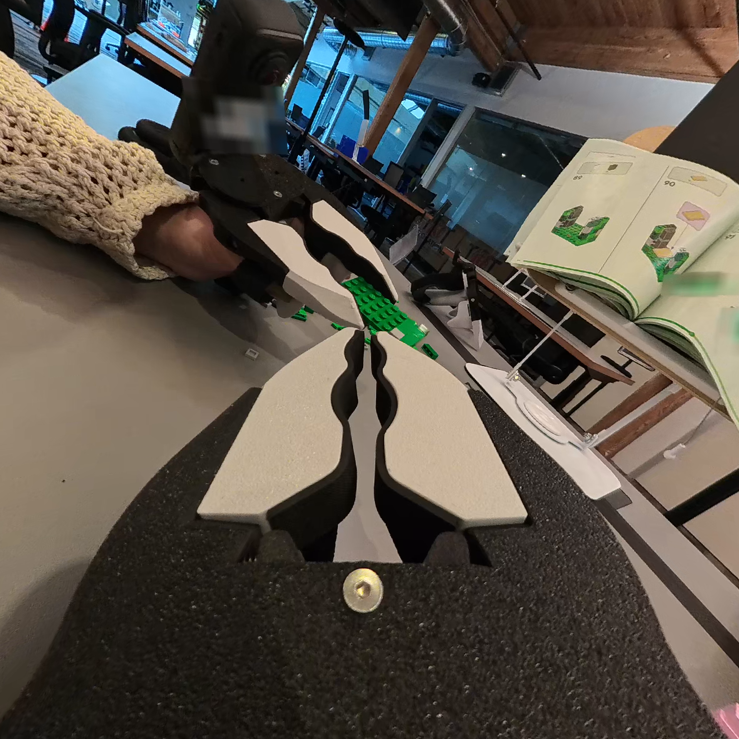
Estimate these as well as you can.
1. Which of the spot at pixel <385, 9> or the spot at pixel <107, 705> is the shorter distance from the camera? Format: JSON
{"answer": "spot at pixel <107, 705>"}
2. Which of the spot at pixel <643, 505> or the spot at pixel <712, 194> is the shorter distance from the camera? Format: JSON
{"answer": "spot at pixel <712, 194>"}
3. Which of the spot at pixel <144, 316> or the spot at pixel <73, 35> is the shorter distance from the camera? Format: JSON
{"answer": "spot at pixel <144, 316>"}
